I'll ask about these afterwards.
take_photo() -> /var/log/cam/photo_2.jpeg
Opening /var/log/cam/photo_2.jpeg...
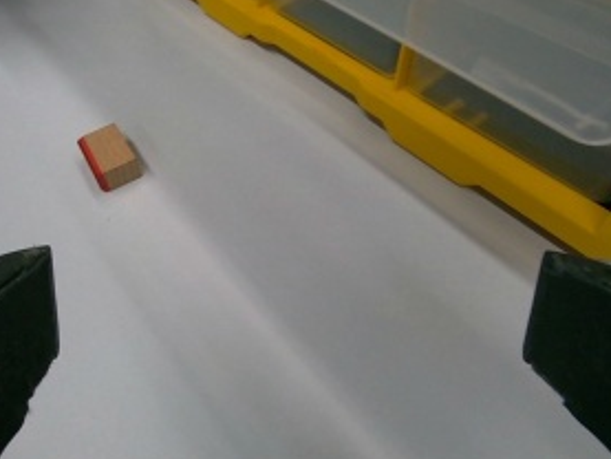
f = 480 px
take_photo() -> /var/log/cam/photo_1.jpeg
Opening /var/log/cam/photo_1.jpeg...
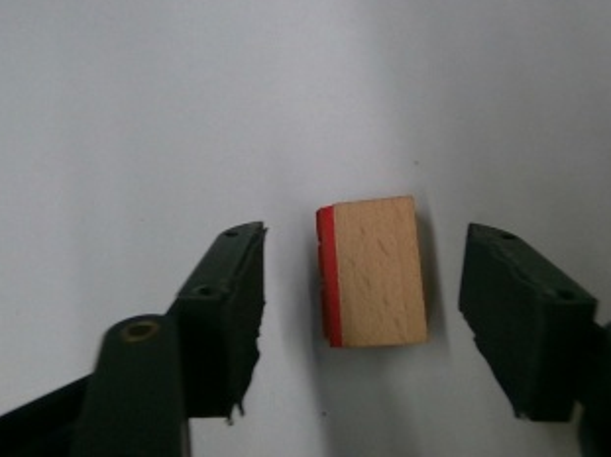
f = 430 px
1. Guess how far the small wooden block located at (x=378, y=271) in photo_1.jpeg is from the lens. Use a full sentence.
The camera sees the small wooden block located at (x=378, y=271) in photo_1.jpeg at a depth of 0.104 m.
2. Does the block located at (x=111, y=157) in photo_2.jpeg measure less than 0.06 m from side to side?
yes
